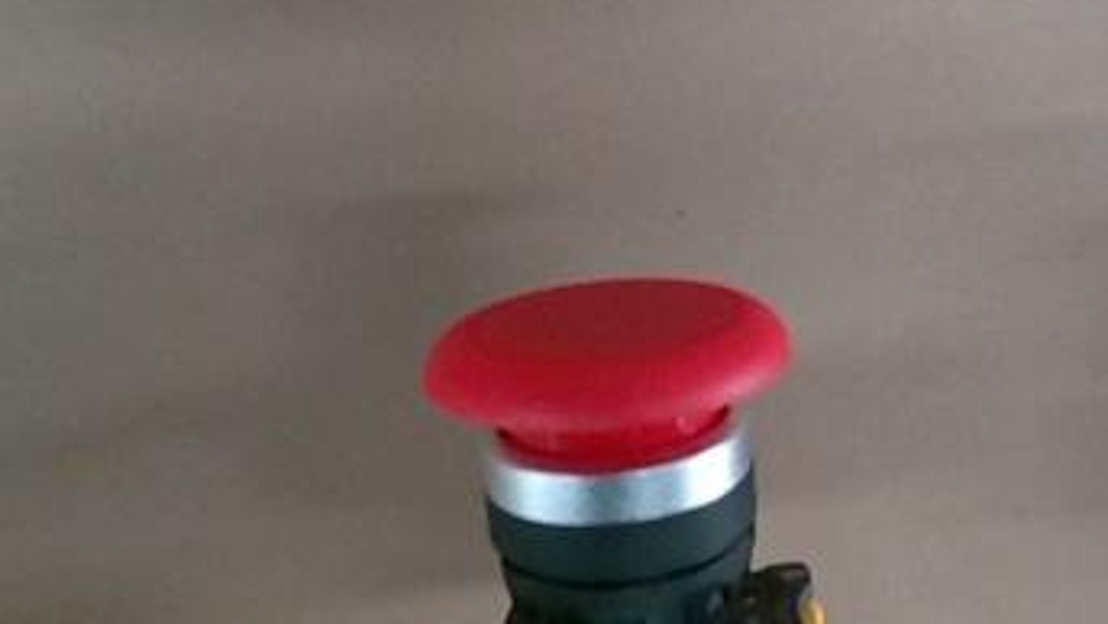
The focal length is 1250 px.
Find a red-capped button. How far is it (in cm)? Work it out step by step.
Pixel: (612, 373)
Edges: (432, 394), (788, 355)
Size in the image = sqrt((788 - 432)^2 + (394 - 355)^2) = 358 px
Actual size ≈ 3.7 cm
Depth = focal length * actual size / size in the image = 1250 * 3.7 / 358 = 12.9 cm
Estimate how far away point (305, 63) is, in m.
0.207
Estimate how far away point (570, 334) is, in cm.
13.3
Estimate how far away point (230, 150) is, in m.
0.211
